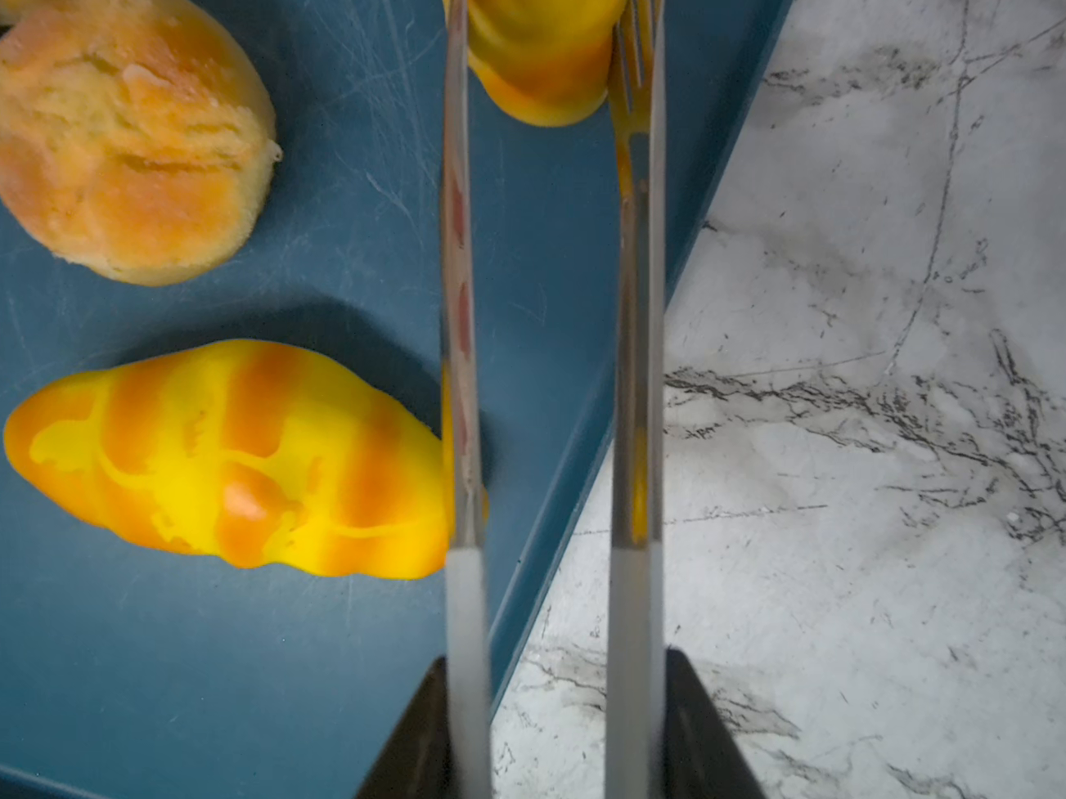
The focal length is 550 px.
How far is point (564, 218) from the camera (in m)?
0.171
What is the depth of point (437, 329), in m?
0.174
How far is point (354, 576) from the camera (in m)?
0.186
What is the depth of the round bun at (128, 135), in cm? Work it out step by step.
Real span ≈ 6.6 cm
Edge pixels: (25, 229), (234, 40)
Span in pixels = √((234 − 25)² + (229 − 40)²) = 282 px
Depth = focal length × real span ÷ span in pixels = 550 × 6.6 ÷ 282 = 12.9 cm
